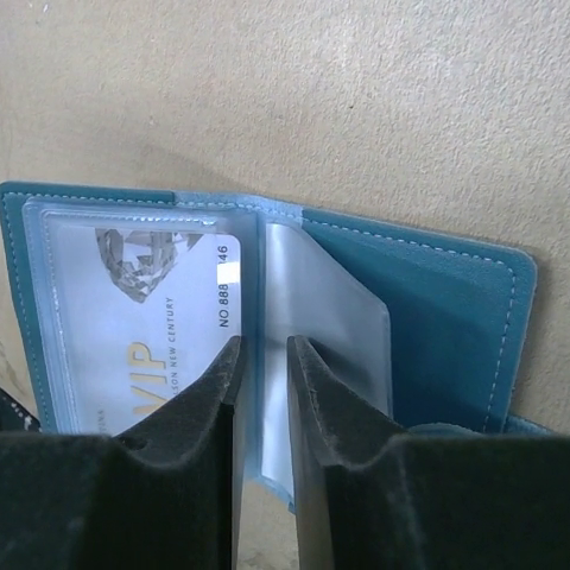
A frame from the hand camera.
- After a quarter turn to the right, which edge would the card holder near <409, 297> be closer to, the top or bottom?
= bottom
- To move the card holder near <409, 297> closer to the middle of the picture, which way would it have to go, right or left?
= left
